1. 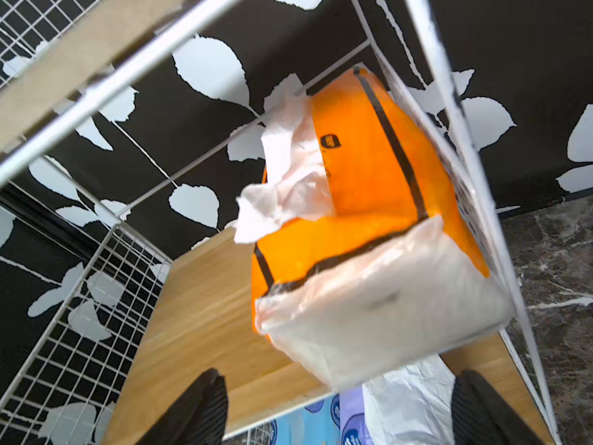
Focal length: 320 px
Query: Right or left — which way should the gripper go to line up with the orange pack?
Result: right
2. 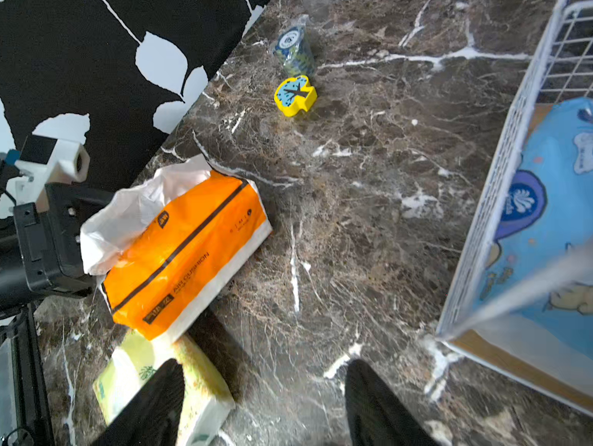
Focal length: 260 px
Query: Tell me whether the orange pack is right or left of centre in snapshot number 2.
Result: left
